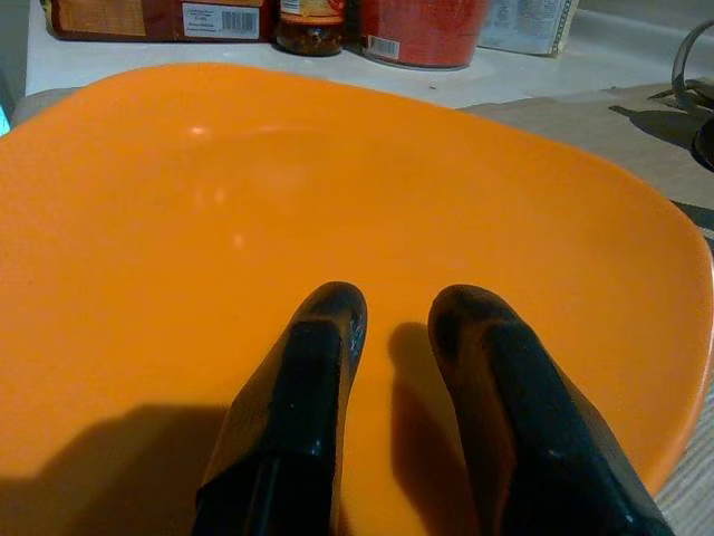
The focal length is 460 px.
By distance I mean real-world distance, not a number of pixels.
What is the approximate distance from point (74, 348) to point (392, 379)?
0.075 metres

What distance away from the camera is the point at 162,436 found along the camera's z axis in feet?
0.298

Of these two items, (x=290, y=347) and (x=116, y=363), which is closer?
(x=290, y=347)

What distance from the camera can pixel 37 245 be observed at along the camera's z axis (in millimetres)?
126

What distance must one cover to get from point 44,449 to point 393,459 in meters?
0.068

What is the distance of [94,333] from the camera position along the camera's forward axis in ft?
0.359

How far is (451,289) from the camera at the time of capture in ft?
0.324

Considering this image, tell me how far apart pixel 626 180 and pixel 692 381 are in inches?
3.85

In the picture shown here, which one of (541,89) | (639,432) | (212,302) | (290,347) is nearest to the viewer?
(290,347)

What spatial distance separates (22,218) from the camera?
0.131 metres

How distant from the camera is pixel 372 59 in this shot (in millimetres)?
403

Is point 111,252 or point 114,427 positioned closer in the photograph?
point 114,427

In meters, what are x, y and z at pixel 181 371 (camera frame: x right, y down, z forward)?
(-0.042, 0.024, 0.105)

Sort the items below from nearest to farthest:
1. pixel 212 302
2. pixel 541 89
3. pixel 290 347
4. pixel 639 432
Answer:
pixel 290 347
pixel 639 432
pixel 212 302
pixel 541 89

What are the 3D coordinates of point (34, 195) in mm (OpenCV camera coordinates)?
(-101, -22, 138)

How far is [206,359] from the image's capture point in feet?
0.356

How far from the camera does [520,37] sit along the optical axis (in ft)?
1.568

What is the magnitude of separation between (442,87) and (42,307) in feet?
1.060

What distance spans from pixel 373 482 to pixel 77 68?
0.344 meters

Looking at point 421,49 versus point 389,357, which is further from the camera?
point 421,49

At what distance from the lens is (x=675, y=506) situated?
0.315 ft

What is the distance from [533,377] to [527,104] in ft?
1.047

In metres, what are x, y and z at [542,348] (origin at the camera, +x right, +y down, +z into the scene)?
(0.030, 0.013, 0.074)
